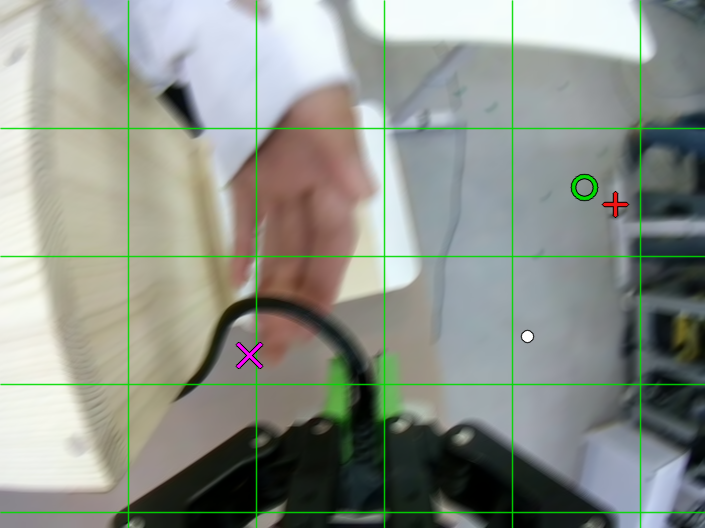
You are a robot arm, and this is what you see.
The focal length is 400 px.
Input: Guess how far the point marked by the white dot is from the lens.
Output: Approx. 1.50 meters
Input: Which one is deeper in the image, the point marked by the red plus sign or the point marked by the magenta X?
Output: The point marked by the red plus sign
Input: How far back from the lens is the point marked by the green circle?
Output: Approx. 1.52 meters
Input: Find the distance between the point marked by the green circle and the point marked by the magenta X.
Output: Approx. 1.62 meters
